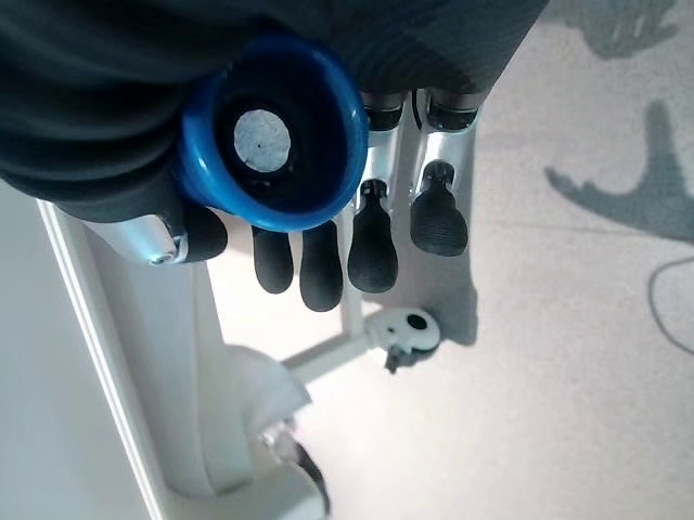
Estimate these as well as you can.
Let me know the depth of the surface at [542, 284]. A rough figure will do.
In camera coordinates, the surface at [542, 284] has a depth of 453mm.
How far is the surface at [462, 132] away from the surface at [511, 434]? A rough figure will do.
Measured point to point, the surface at [462, 132] and the surface at [511, 434] are 570mm apart.
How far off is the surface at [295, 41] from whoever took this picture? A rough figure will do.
The camera is separated from the surface at [295, 41] by 60mm.
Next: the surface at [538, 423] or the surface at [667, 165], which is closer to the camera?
In the depth comparison of the surface at [538, 423] and the surface at [667, 165], the closer one is the surface at [667, 165].
